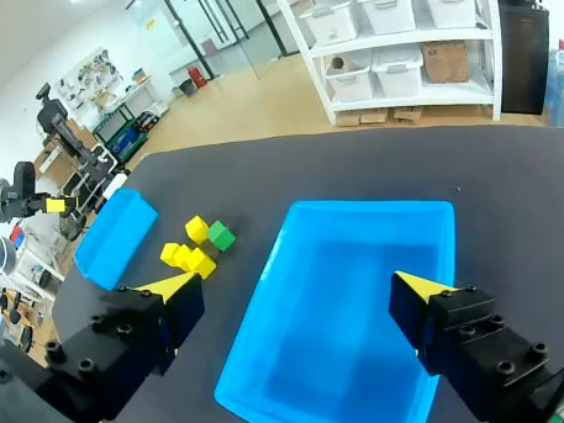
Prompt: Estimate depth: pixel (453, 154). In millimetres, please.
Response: It's roughly 305 millimetres from the lens.

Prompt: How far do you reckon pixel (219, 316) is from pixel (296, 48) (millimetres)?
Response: Best guess: 3532 millimetres.

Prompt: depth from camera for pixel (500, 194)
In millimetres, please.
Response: It's 239 millimetres away.

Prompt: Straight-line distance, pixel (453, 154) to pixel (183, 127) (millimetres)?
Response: They're about 3360 millimetres apart.

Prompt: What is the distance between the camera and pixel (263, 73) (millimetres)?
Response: Pixel (263, 73) sits about 3057 millimetres away.

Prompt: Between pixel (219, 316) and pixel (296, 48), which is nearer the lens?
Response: Pixel (219, 316) is closer.

